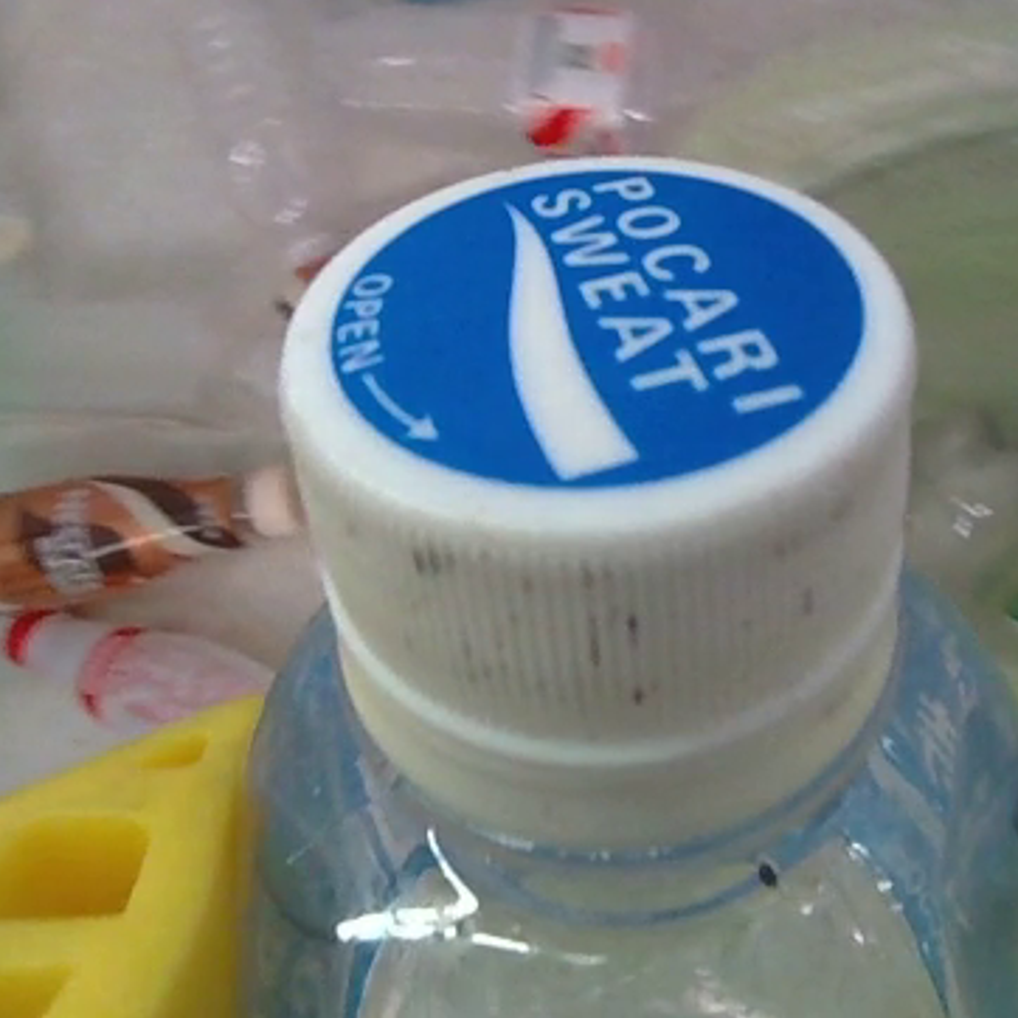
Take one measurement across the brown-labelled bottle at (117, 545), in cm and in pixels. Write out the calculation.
True span ≈ 5.2 cm
Edges: (104, 475), (126, 588)
Span in the image = √((126 - 104)² + (588 - 475)²) = 115 px
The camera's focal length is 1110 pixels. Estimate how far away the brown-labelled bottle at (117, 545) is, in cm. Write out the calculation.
Distance = focal length × true span / span in the image = 1110 × 5.2 / 115 = 50.2 cm
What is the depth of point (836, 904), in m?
0.06
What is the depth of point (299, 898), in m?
0.06
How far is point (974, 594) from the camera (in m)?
0.42
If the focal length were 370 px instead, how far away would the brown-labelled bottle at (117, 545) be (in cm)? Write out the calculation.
Distance = focal length × true span / span in the image = 370 × 5.2 / 115 = 16.7 cm
